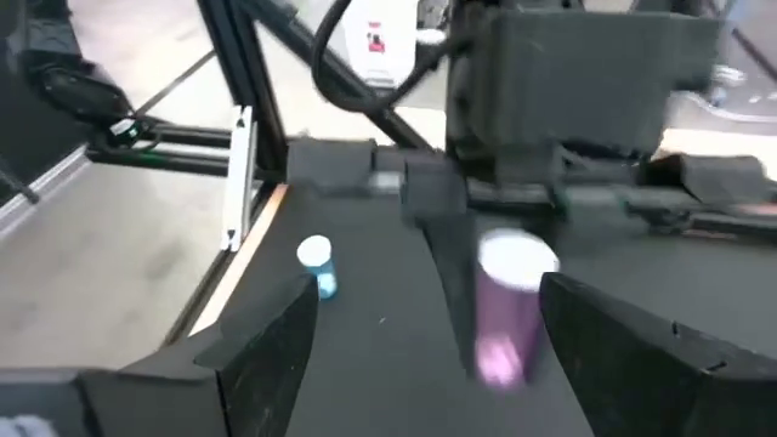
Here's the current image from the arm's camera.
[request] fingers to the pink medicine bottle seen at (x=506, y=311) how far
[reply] Distance is 5.7cm.
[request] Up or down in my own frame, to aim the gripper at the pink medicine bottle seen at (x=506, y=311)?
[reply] It's down in the gripper's frame.
